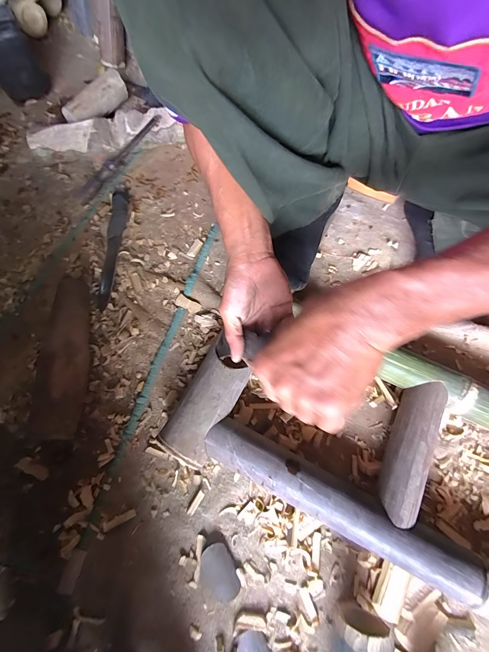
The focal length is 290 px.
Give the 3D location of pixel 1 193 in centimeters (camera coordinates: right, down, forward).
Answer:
(-50.6, -27.6, 60.6)

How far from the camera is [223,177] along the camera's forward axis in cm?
35.7

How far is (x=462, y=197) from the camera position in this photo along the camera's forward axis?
0.369 m

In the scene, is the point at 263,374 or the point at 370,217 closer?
the point at 263,374

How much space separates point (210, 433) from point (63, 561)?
0.261 metres

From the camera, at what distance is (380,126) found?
310 mm

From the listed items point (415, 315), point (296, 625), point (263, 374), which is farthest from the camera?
point (296, 625)

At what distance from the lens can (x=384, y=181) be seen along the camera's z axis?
41.3 centimetres

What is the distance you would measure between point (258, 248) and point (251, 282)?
0.044 meters

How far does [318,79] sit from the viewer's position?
0.201 meters

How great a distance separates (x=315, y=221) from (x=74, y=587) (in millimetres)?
620

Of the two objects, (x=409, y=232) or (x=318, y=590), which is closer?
(x=318, y=590)

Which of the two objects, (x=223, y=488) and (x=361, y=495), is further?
(x=223, y=488)

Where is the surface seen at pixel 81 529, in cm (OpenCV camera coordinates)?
(-22.8, 28.5, 40.8)

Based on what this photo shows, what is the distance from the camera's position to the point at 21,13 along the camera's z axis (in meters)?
0.691

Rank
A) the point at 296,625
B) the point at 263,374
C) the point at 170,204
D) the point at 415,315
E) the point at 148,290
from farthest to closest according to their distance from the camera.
the point at 170,204 > the point at 148,290 > the point at 296,625 > the point at 263,374 > the point at 415,315

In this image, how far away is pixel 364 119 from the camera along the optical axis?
0.291 metres

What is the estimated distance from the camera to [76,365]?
1.449ft

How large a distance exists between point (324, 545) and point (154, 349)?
0.391 meters

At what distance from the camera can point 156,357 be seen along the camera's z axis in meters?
0.497

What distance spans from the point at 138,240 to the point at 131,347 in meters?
0.221

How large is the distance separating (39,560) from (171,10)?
23.18 inches

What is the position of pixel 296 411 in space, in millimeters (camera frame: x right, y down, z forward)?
(47, 78, 265)
